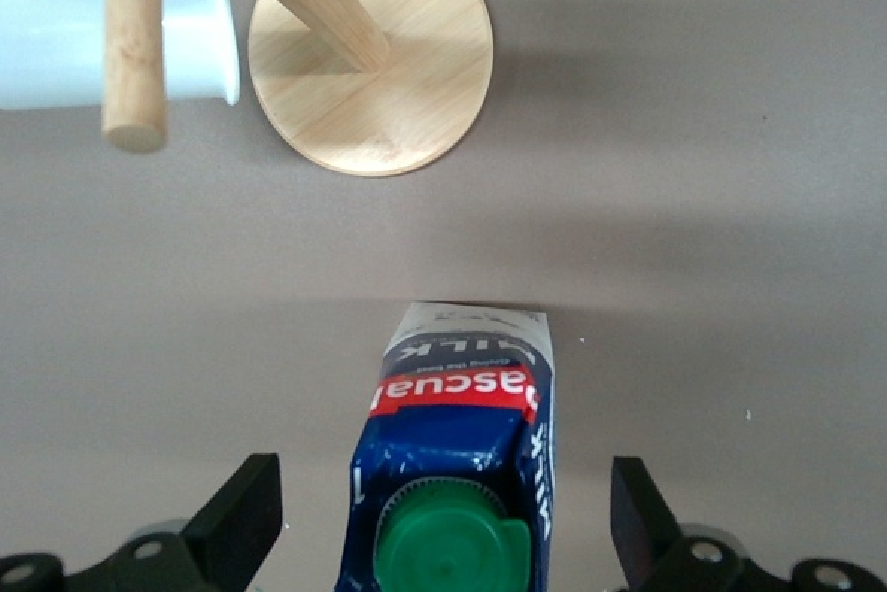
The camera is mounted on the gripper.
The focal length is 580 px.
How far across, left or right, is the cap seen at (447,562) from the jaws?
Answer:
right: 0.003 metres
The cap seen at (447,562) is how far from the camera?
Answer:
0.125 metres
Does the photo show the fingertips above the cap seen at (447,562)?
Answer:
yes
